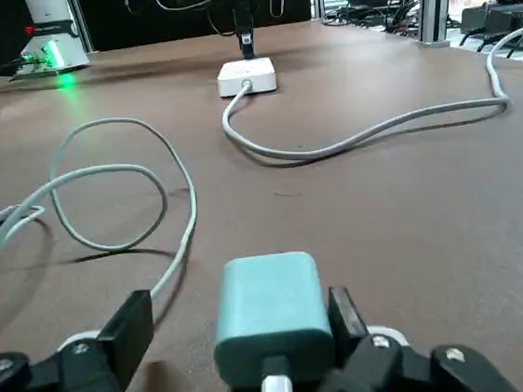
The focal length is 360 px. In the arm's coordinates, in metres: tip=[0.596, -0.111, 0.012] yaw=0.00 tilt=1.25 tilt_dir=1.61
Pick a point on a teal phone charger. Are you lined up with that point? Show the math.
Teal phone charger: at (272, 307)
Spot straight below the gripper: (242, 296)
Error right in the picture: about 0.015 m
Error up in the picture: about -0.021 m
Picture right, in the arm's axes = (cos(yaw), sin(yaw)) = (cos(0.00), sin(0.00)) = (1.000, 0.000)
Picture up, in the arm's axes = (-sin(yaw), cos(yaw)) = (0.000, 1.000)
Move = error right * picture right + error up * picture up = 0.015 * (1.000, 0.000) + (-0.021) * (0.000, 1.000) = (0.015, -0.021) m
New position = tip + move = (0.596, -0.111) + (0.015, -0.021) = (0.611, -0.132) m
Length of the move = sqrt(0.015^2 + (-0.021)^2) = 0.026 m
Lined up (within 0.02 m)? 0.026 >= 0.02, so no
